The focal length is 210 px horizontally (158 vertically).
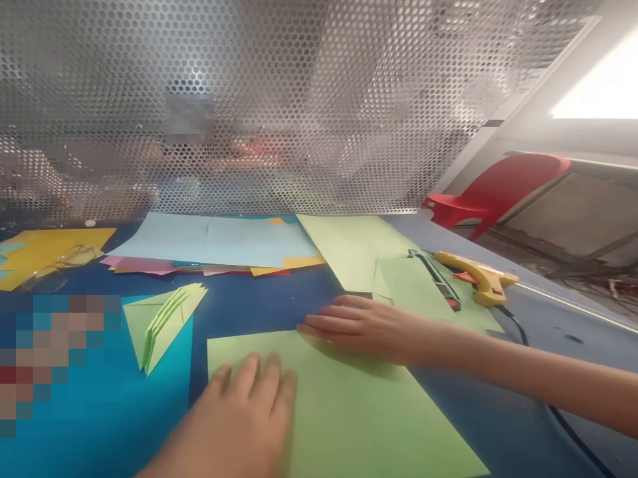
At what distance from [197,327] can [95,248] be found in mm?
301

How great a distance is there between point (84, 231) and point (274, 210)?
46.4cm

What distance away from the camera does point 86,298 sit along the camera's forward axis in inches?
7.55

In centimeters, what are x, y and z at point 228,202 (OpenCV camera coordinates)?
(-23.4, -13.2, 52.6)

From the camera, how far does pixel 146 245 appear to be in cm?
32.4

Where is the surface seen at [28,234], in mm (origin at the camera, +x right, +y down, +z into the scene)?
(-606, -13, 257)

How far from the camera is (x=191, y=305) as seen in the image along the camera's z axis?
0.238 m

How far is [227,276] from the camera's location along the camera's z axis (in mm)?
317

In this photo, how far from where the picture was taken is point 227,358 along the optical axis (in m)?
0.214

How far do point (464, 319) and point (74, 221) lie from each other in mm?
756

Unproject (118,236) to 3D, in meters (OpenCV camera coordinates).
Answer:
(-0.416, -0.009, 0.331)

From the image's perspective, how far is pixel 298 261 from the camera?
377 mm

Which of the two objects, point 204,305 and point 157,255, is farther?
point 157,255

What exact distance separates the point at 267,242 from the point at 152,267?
225mm

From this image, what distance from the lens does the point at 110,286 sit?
0.733ft

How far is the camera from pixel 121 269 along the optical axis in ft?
0.856

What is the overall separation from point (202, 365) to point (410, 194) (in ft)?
2.234

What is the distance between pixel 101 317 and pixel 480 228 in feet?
8.424

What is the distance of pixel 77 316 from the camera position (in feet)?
0.608
